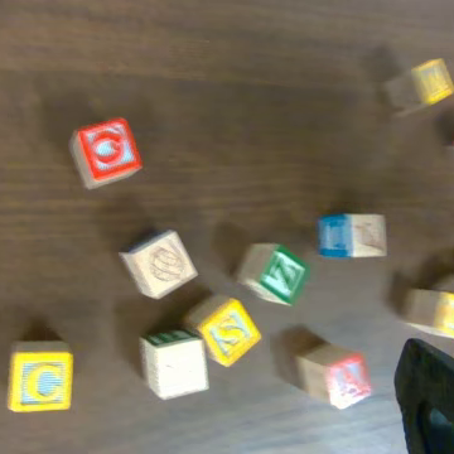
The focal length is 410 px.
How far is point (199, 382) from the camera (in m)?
0.243
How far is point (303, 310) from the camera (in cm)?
30.4
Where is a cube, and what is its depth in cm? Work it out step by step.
Pixel: (40, 367)
Edges: (10, 377), (72, 377)
Size in the image = 72 - 10 = 62 px
True size ~ 3.2 cm
Depth = focal length * true size / size in the image = 410 * 3.2 / 62 = 21.2 cm
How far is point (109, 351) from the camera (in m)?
0.258
